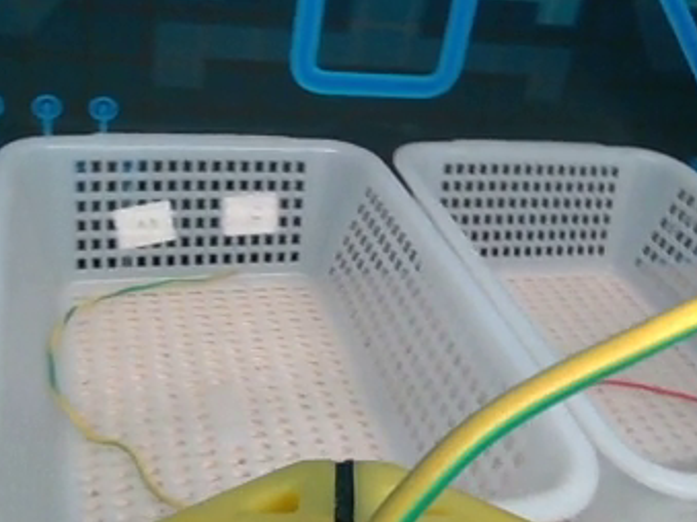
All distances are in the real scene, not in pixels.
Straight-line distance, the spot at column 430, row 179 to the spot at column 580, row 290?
16.0 cm
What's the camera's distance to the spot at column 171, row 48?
52.9 cm
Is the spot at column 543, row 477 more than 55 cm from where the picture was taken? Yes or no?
No
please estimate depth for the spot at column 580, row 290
66.6 cm
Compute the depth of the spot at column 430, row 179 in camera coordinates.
62.4 cm
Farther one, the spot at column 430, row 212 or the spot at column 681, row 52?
The spot at column 681, row 52
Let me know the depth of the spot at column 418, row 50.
58.3 cm
